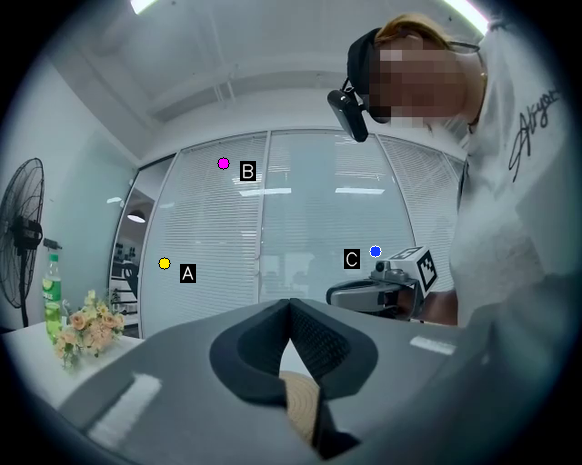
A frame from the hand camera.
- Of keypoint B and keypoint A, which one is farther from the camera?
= keypoint B
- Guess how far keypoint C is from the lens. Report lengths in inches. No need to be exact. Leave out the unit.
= 31
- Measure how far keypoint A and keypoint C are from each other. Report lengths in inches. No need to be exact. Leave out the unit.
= 61
